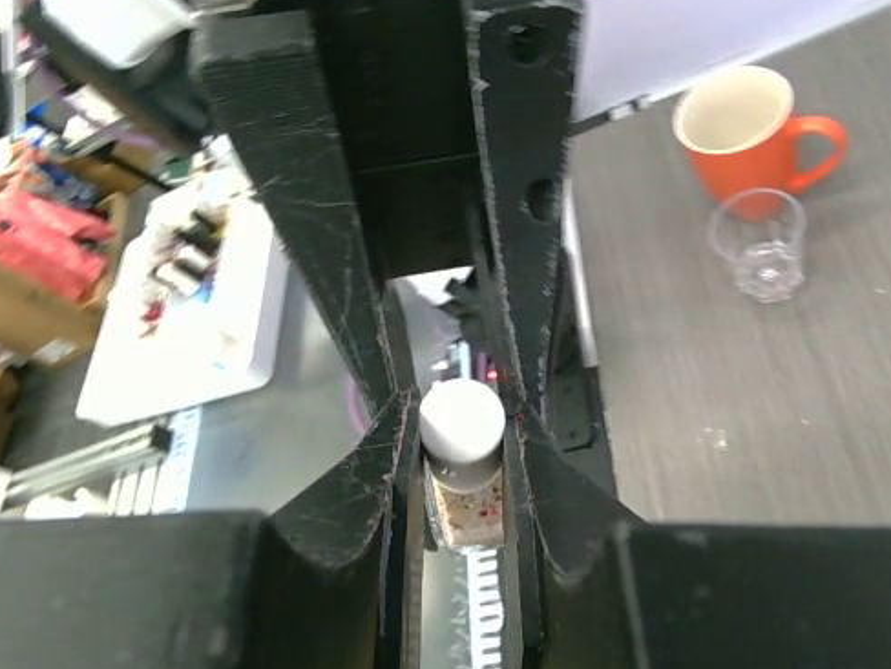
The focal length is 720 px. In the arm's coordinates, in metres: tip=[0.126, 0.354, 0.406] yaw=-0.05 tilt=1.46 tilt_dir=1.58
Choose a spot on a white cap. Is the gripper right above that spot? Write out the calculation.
White cap: at (462, 412)
Spot straight below the gripper: (756, 655)
Error right in the picture: about 0.010 m, after correcting for the viewing angle (in raw pixels, the point is left of the landing spot)
Error up in the picture: about -0.012 m, after correcting for the viewing angle (in raw pixels, the point is above the landing spot)
Picture right, in the arm's axes = (cos(yaw), sin(yaw)) = (cos(-0.05), sin(-0.05)) = (0.999, -0.050)
Picture up, in the arm's axes = (-sin(yaw), cos(yaw)) = (0.050, 0.999)
Move = error right * picture right + error up * picture up = 0.010 * (0.999, -0.050) + (-0.012) * (0.050, 0.999) = (0.009, -0.012) m
Goal = tip + move = (0.126, 0.354) + (0.009, -0.012) = (0.135, 0.342) m
Length of the move = sqrt(0.009^2 + (-0.012)^2) = 0.015 m
Lined up (within 0.02 m)? 0.015 < 0.02, so yes
